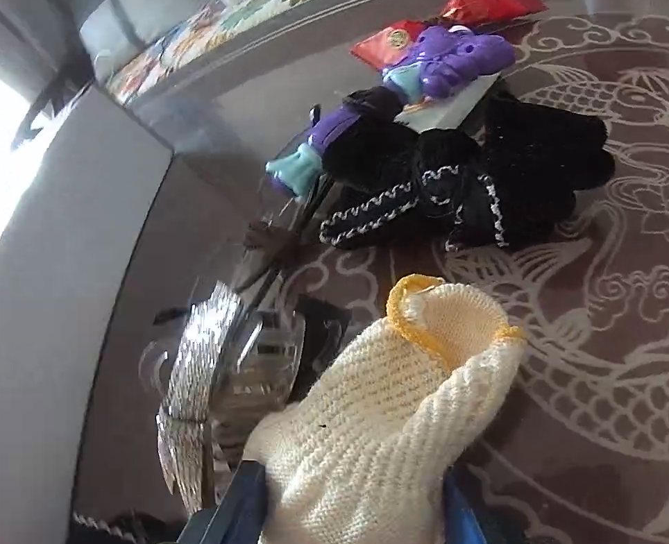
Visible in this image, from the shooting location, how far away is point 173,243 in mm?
267

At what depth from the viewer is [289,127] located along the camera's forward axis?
0.27 m

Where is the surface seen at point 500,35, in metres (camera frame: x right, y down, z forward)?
(0.098, -0.153, 0.222)

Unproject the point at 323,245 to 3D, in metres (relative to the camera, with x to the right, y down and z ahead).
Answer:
(-0.005, -0.012, 0.196)

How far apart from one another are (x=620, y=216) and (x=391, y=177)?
0.09 metres

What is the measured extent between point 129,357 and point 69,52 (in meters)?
1.64

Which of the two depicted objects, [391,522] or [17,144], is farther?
[17,144]

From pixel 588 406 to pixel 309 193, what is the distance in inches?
5.49

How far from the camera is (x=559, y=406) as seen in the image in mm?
113

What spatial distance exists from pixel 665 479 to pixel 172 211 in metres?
0.31

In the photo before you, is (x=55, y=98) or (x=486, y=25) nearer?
(x=486, y=25)

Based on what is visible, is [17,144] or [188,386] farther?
[17,144]

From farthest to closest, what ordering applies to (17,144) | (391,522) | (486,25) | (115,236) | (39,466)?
(17,144) > (115,236) > (486,25) > (39,466) > (391,522)

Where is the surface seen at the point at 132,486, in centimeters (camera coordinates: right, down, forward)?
(-10.8, 10.6, 18.4)

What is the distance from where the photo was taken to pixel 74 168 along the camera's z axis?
9.98 inches

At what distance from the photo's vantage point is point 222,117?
1.086 ft

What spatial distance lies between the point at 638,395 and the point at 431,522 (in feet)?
0.25

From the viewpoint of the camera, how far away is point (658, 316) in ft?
0.36

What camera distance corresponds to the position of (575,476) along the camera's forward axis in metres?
0.10

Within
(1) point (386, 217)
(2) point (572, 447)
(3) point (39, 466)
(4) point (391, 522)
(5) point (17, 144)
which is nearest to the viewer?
(4) point (391, 522)

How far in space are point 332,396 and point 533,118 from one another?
0.344 feet

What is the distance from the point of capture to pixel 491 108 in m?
0.13

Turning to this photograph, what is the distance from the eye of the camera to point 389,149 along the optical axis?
15.4cm
